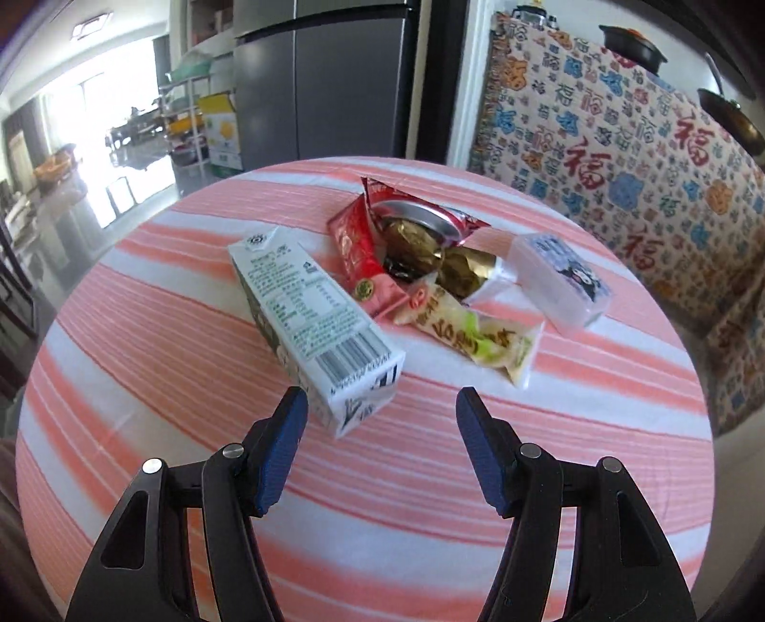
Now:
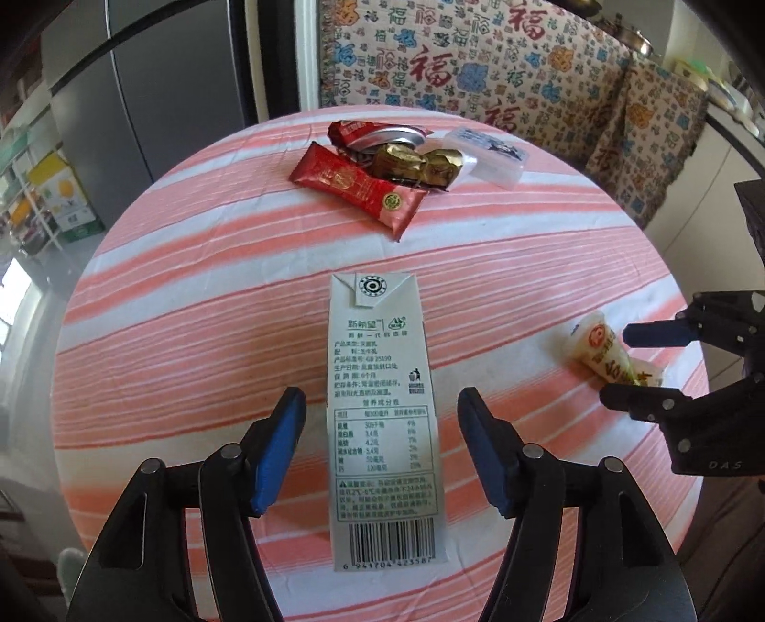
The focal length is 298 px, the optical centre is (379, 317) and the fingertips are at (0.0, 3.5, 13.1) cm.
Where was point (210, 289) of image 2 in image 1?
[187, 287]
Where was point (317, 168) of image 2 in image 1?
[343, 221]
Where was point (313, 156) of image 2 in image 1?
[351, 207]
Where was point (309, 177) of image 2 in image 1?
[336, 228]
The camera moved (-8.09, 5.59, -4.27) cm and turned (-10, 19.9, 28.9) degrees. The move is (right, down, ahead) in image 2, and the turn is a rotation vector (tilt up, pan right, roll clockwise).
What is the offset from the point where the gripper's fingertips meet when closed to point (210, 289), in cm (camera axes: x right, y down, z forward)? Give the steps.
In image 1: (187, 287)
Lens distortion: too large to triangulate
Depth by eye ≈ 17.1 cm
Right of the camera ≈ -11.1 cm
Down from the camera ≈ -1.8 cm
Offset = (right, down, depth) - fingertips = (-11.1, -1.8, 17.1) - (0.0, 3.5, 13.1) = (-11.1, -5.3, 4.0) cm
Between the fingers? no
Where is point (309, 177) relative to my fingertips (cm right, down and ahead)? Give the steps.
In image 1: (336, 228)
Lens distortion: significant, but it mostly cancels in the depth
With the camera's turn undone = (336, 228) rotated by (10, -19.9, -28.9) degrees = (153, 220)
Disparity in x = 153 - 309 = -156 px
Pixels from centre = 153 - 379 = -226 px
Depth = (focal length × move right - pixels from centre × move ahead) / disparity = (298 × (-8.09) - (-226) × (-4.27)) / (-156) = (-2410.82 - 965.02) / (-156) = -3375.84 / (-156) = 21.6 cm
Right of the camera ≈ -5.7 cm
Down from the camera ≈ -11.2 cm
Offset = (right, down, depth) - fingertips = (-5.7, -11.2, 21.6) - (0.0, 3.5, 13.1) = (-5.7, -14.7, 8.5) cm
Between the fingers? no
